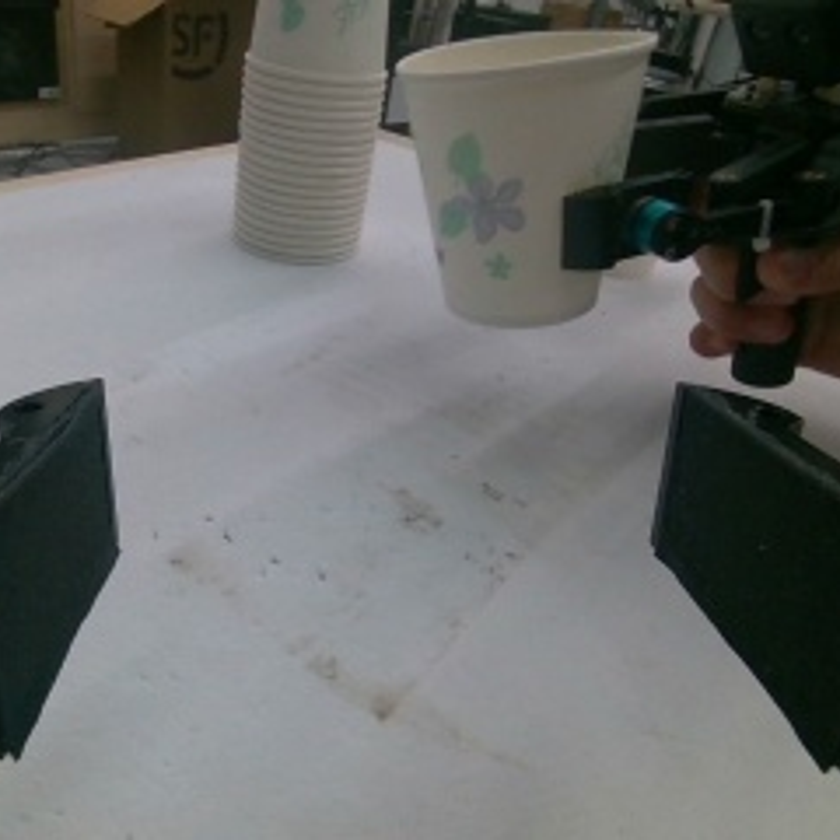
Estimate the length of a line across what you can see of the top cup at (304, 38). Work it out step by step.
True span ≈ 6.2 cm
Opposite edges: (253, 38), (383, 38)
Span in the image = 383 − 253 = 130 px
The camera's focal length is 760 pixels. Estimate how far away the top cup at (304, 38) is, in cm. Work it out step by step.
Depth = focal length × true span ÷ span in the image = 760 × 6.2 ÷ 130 = 36.2 cm
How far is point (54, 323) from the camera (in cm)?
31.8
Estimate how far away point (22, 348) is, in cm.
29.9
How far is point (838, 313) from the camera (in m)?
0.287
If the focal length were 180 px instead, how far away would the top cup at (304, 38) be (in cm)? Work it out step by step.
Depth = focal length × true span ÷ span in the image = 180 × 6.2 ÷ 130 = 8.6 cm
